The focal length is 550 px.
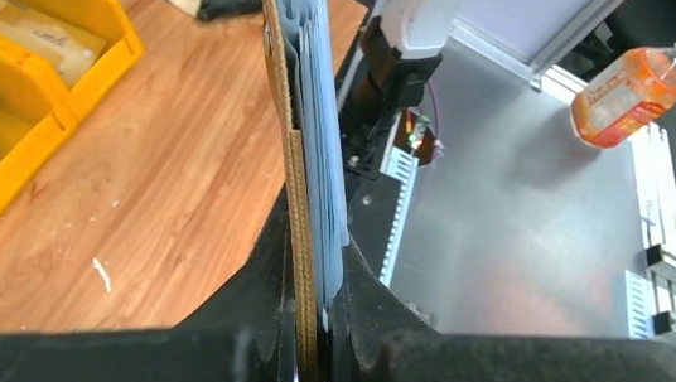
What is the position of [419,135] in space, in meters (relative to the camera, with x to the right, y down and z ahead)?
(0.108, -0.075, 0.732)

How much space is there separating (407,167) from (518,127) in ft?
0.798

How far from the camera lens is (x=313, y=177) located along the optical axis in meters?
0.093

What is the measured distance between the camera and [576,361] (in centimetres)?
3.4

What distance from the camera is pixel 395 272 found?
1.990 feet

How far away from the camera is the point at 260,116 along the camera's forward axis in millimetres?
637

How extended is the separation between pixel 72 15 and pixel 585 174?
2.420 feet

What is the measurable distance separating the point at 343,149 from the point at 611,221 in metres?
0.435

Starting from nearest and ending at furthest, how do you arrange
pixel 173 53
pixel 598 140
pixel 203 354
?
1. pixel 203 354
2. pixel 173 53
3. pixel 598 140

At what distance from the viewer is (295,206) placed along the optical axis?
9.2cm

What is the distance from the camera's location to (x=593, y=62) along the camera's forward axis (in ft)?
7.801

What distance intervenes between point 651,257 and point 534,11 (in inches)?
16.19

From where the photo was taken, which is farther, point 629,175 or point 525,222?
point 629,175

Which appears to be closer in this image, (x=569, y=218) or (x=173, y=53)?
(x=173, y=53)

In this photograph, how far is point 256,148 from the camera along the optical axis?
61.3 cm

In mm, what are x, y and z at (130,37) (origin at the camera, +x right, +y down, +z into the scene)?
(-219, -162, 559)

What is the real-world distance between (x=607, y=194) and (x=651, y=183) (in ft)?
0.402

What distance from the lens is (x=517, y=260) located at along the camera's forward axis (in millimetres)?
695

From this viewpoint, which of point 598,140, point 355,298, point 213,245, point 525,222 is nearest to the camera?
point 355,298

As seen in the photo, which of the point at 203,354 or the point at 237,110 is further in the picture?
the point at 237,110

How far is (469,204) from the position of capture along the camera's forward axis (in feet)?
2.321

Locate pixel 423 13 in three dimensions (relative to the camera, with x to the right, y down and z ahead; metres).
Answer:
(0.082, -0.173, 0.522)

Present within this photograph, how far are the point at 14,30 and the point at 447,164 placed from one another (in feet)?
1.726
